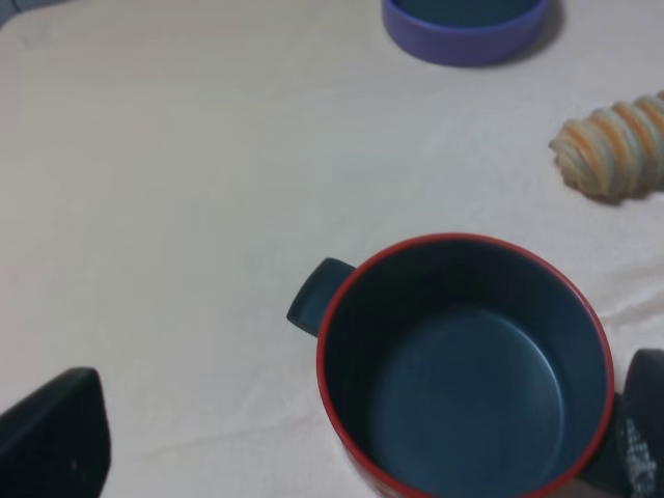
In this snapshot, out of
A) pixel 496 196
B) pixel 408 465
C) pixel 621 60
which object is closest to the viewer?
pixel 408 465

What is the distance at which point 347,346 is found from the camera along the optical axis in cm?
35.1

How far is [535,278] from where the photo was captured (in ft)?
1.15

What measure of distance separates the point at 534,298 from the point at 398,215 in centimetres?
12.2

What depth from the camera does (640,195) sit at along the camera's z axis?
44.0cm

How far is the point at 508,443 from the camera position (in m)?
0.35

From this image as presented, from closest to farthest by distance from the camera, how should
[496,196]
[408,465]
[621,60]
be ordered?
1. [408,465]
2. [496,196]
3. [621,60]

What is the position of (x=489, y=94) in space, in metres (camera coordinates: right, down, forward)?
(0.120, -0.125, 0.502)

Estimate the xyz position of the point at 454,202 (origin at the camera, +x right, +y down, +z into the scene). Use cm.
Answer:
(8.4, -3.6, 44.9)

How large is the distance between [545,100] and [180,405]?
352 mm

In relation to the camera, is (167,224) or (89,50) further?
(89,50)

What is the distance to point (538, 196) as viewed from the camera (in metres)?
0.45

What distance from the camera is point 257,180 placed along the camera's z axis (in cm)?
47.1

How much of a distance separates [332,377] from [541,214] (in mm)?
204

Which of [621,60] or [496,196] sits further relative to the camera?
[621,60]

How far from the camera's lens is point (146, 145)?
19.49 inches

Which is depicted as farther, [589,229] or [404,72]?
[404,72]

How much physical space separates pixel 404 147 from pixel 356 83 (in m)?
0.08

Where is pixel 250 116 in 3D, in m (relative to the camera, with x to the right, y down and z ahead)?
(-0.070, -0.109, 0.505)

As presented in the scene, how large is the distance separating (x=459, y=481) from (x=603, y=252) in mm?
182

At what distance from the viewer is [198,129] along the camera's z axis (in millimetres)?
501

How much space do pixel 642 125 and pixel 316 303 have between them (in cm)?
25.5

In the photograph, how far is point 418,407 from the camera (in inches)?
14.46
